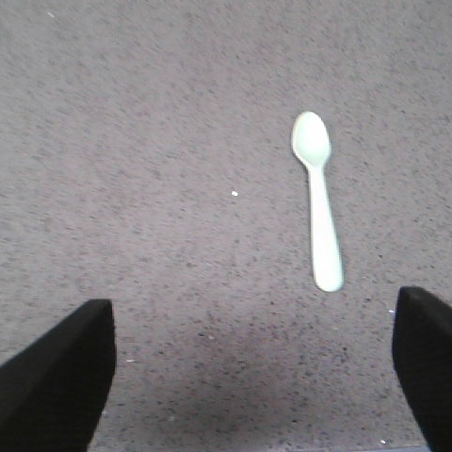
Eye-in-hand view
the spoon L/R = right
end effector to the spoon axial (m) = 0.28
